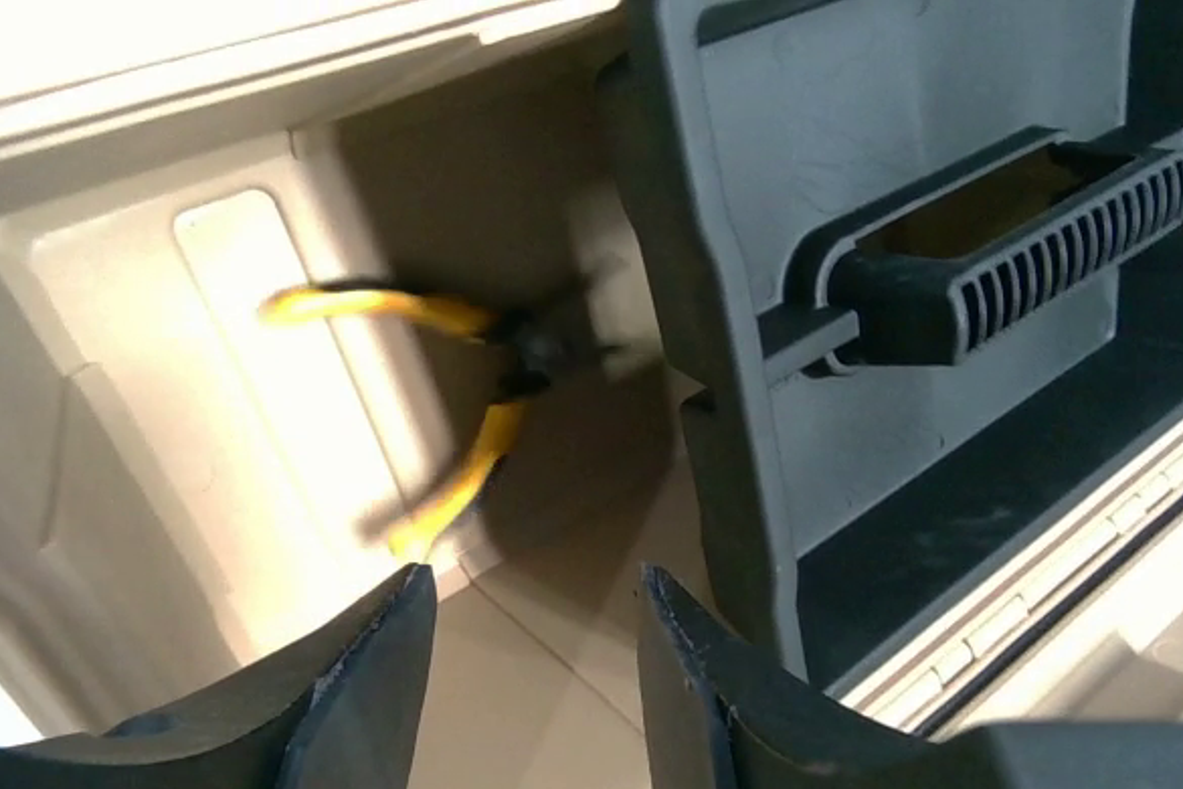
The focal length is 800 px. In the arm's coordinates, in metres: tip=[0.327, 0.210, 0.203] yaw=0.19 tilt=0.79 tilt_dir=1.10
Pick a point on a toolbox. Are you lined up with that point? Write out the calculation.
Toolbox: pixel (124, 423)
Spot straight below the gripper: (292, 417)
Gap right in the image: about -0.057 m
Gap up in the image: about 0.004 m
Image right, in the arm's axes = (cos(yaw), sin(yaw)) = (cos(0.19), sin(0.19)) = (0.982, 0.189)
Image up, in the arm's axes = (-sin(yaw), cos(yaw)) = (-0.189, 0.982)
Move = gap right * image right + gap up * image up = -0.057 * (0.982, 0.189) + 0.004 * (-0.189, 0.982) = (-0.057, -0.007) m
Target = tip + move = (0.327, 0.210) + (-0.057, -0.007) = (0.270, 0.203) m
Distance to move = sqrt((-0.057)^2 + (-0.007)^2) = 0.057 m
Lined up (within 0.02 m)? 0.057 >= 0.02, so no
